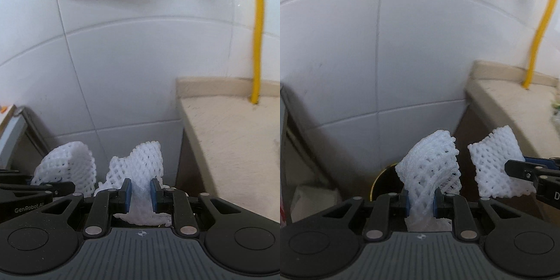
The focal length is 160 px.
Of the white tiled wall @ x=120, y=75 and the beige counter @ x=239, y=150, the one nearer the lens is the beige counter.
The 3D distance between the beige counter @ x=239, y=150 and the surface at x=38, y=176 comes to 11.3 in.
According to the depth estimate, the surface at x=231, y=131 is 9.6 in from the camera.
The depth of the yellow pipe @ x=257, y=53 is 9.3 in.
